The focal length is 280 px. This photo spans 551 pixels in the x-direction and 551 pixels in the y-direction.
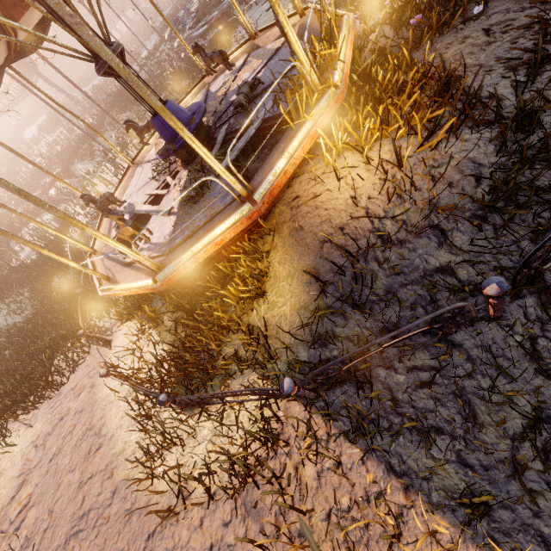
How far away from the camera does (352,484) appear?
2.64 m

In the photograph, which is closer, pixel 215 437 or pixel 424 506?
pixel 424 506

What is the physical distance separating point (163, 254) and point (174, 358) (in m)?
1.88

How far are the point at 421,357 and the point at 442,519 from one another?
50.6 inches

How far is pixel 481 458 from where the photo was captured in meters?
2.33

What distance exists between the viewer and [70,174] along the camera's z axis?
2212cm

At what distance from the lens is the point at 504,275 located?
2.64 m

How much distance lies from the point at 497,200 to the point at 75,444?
687cm

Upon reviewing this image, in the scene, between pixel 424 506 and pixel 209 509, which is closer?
pixel 424 506

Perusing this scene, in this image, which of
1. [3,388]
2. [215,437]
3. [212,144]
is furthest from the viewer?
[3,388]

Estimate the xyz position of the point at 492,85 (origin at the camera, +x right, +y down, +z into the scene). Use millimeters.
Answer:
(2820, -2472, 3588)

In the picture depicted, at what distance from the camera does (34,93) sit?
1424 cm

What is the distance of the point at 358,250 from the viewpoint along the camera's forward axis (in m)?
3.25

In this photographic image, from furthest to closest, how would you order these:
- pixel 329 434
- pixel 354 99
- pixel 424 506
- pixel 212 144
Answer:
pixel 212 144, pixel 354 99, pixel 329 434, pixel 424 506

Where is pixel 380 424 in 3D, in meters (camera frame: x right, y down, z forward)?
(1.04, 1.47, 2.73)

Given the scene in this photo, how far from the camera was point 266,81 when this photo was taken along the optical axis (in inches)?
233

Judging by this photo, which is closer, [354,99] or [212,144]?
[354,99]

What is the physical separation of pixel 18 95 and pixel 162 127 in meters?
51.4

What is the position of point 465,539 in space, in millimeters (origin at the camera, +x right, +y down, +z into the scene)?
(1486, 2065, 2156)

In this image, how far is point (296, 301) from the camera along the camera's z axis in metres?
3.80

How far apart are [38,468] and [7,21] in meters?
7.21

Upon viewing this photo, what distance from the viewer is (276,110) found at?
4.93 meters

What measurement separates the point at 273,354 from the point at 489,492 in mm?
2391
